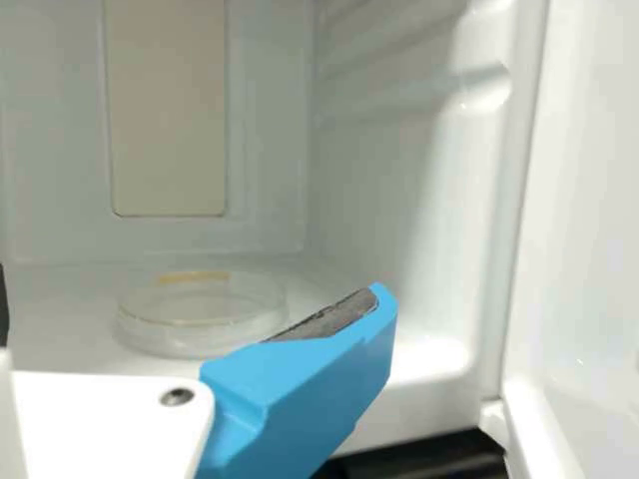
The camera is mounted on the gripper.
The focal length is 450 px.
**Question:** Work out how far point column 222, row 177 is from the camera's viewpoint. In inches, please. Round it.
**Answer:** 16 in

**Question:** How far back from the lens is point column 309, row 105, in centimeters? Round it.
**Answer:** 43 cm

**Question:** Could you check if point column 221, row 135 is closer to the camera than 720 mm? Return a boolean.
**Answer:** true

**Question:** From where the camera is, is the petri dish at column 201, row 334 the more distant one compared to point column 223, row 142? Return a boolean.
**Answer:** false

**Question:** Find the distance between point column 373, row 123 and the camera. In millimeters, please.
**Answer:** 316 mm

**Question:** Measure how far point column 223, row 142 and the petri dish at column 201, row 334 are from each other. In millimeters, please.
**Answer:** 233 mm

